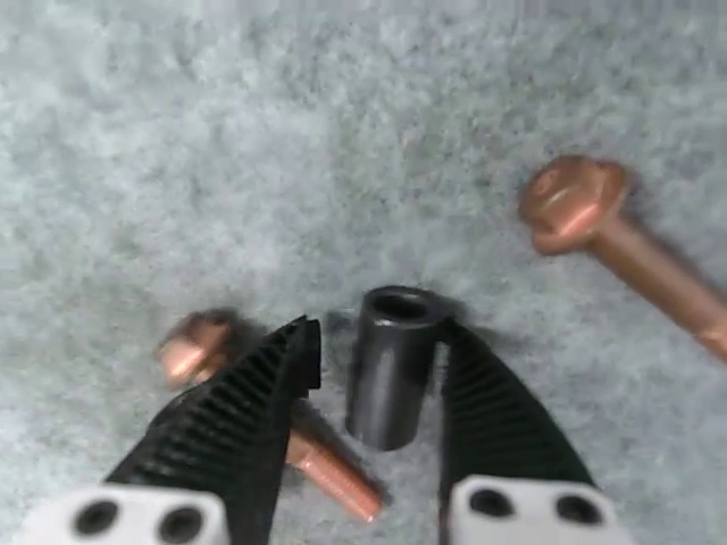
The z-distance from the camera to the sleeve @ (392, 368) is ten centimetres.
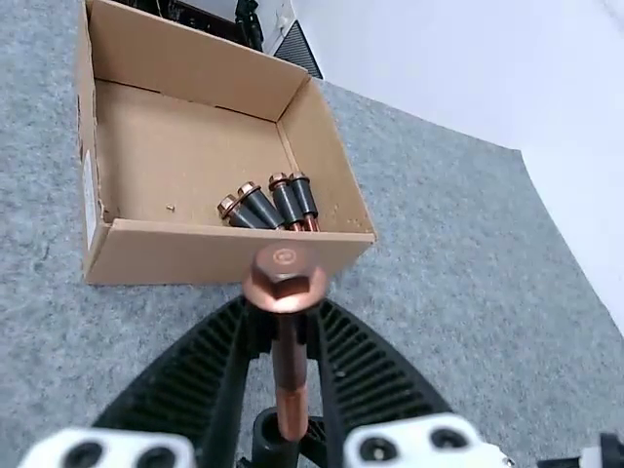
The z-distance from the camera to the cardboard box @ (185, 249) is twenty-five centimetres.
